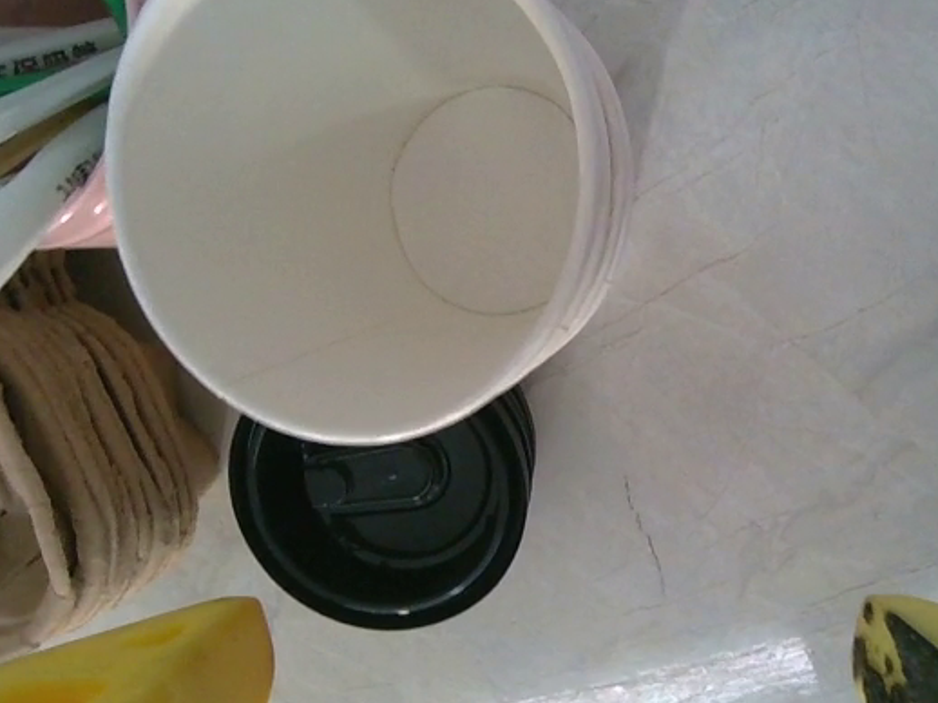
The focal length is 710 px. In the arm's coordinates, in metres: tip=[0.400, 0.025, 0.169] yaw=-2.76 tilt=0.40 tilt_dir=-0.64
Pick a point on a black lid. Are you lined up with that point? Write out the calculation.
Black lid: pixel (395, 535)
Where the gripper would land: (657, 415)
Offset right in the picture ≈ -0.084 m
Offset up in the picture ≈ -0.037 m
Picture right, in the arm's axes = (cos(yaw), sin(yaw)) = (cos(-2.76), sin(-2.76)) = (-0.928, -0.372)
Picture up, in the arm's axes = (-sin(yaw), cos(yaw)) = (0.372, -0.928)
Move = offset right × picture right + offset up × picture up = -0.084 × (-0.928, -0.372) + (-0.037) × (0.372, -0.928) = (0.064, 0.066) m
New position = tip + move = (0.400, 0.025) + (0.064, 0.066) = (0.464, 0.091) m
Distance to move = √(0.064² + 0.066²) = 0.092 m
Lined up (within 0.02 m)? 0.092 ≥ 0.02, so no
